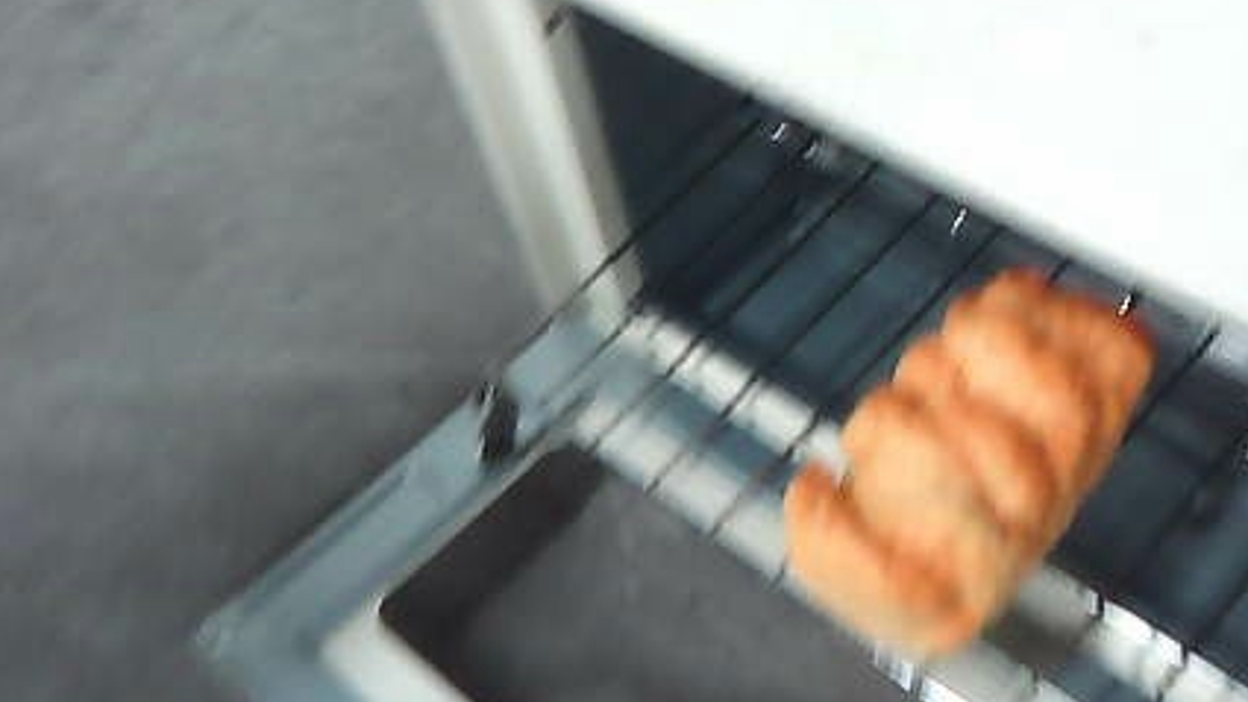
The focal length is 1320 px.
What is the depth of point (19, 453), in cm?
49.8
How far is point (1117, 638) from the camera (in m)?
0.354
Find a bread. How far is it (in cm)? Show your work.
Location: (993, 430)
Edge pixels: (836, 612), (1109, 305)
Size in pixels = √((1109 − 836)² + (612 − 305)²) = 411 px
True size ≈ 10.4 cm
Distance from the camera = focal length × true size / size in pixels = 1320 × 10.4 / 411 = 33.4 cm
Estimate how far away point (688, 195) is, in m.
0.429
